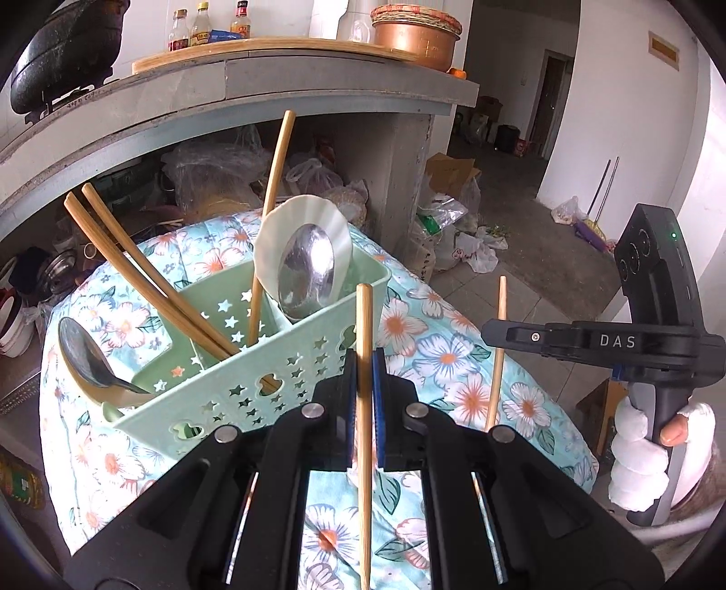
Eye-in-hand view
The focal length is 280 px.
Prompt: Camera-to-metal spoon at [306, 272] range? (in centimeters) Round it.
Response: The depth is 15 cm.

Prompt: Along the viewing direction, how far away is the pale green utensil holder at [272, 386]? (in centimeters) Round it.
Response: Roughly 15 cm from the viewpoint.

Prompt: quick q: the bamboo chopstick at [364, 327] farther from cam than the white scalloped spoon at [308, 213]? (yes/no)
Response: No.

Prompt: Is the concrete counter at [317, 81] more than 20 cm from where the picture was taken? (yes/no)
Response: Yes.

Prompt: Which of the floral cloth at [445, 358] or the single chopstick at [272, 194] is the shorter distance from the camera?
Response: Going with the single chopstick.

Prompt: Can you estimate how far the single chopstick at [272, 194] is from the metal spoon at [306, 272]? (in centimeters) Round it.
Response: About 6 cm apart.

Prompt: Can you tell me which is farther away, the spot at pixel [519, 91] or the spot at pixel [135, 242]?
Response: My answer is the spot at pixel [519, 91].

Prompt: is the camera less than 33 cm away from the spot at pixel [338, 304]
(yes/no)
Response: Yes.

